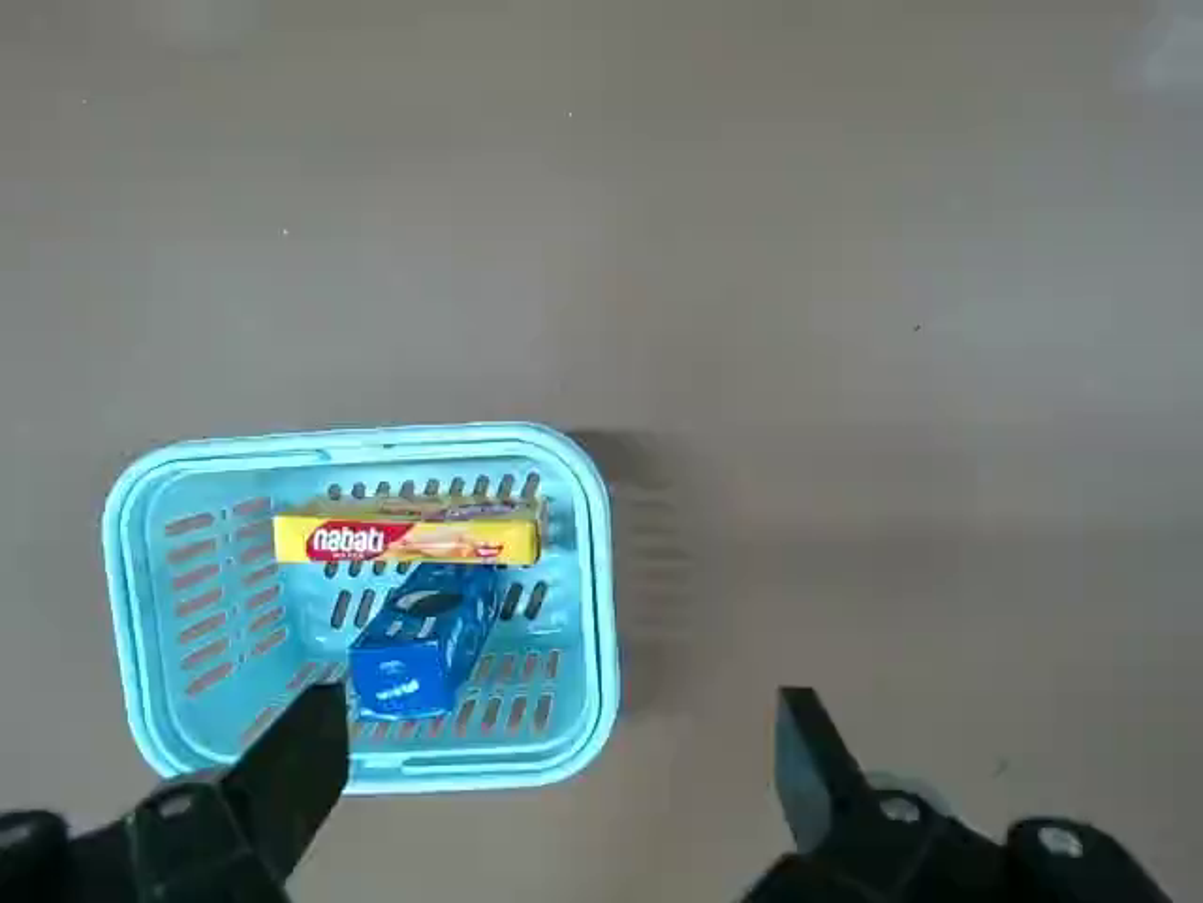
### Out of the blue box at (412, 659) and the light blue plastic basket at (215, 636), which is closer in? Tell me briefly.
The blue box is in front.

